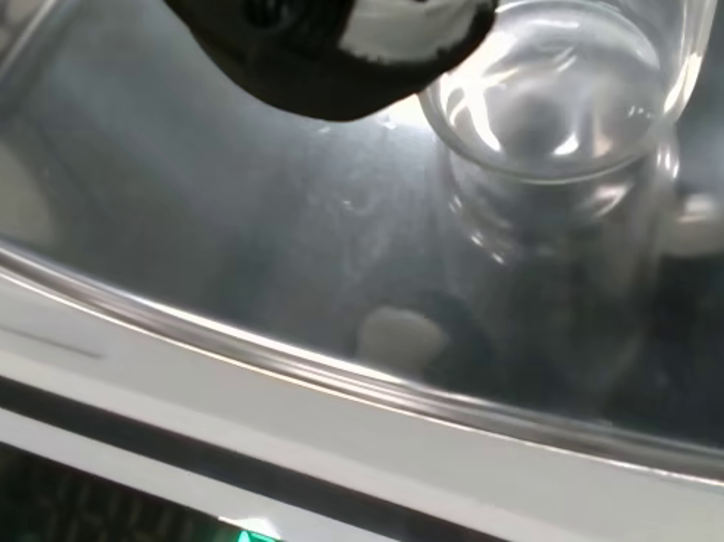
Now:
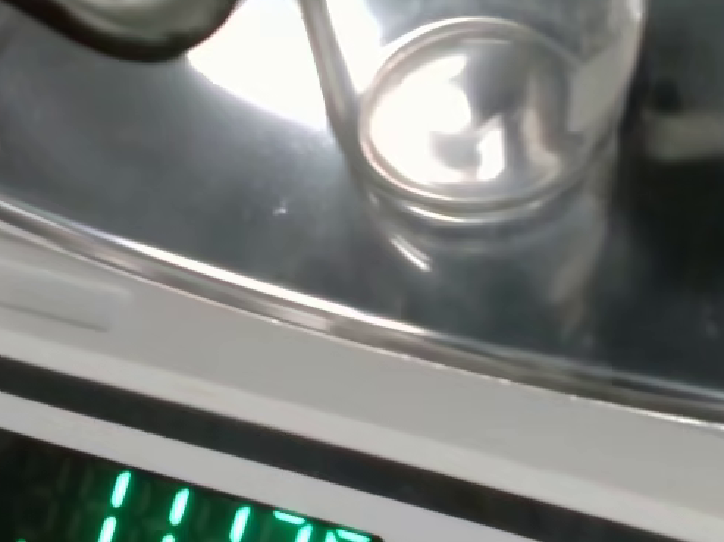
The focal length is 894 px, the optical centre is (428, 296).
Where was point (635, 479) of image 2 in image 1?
[578, 519]
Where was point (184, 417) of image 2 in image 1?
[171, 442]
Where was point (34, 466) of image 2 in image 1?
[35, 479]
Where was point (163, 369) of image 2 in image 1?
[154, 396]
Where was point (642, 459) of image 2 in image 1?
[586, 501]
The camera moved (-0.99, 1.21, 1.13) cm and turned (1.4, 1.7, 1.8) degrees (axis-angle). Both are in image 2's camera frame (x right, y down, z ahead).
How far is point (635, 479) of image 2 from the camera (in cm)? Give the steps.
Same point in image 1: (578, 519)
Lens distortion: small
With the camera's turn undone = (578, 519) rotated by (-1.4, -1.7, -1.8) degrees = (559, 537)
Disparity in x = 559 - 635 = -76 px
Pixels from centre = 559 - 428 = 131 px
Depth = (focal length × move right - pixels from centre × move ahead) / disparity = (894 × (-0.99) - 131 × 1.13) / (-76) = (-885.06 - 148.03) / (-76) = -1033.09 / (-76) = 13.6 cm
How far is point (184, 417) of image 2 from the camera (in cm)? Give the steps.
Same point in image 1: (171, 442)
Lens distortion: small
With the camera's turn undone = (171, 442) rotated by (-1.4, -1.7, -1.8) degrees = (146, 474)
Disparity in y = 474 - 417 = 57 px
Pixels from centre = 474 - 296 = 178 px
Depth = (focal length × move down - pixels from centre × move ahead) / disparity = (894 × 1.21 - 178 × 1.13) / 57 = (1081.74 - 201.14) / 57 = 880.6 / 57 = 15.4 cm
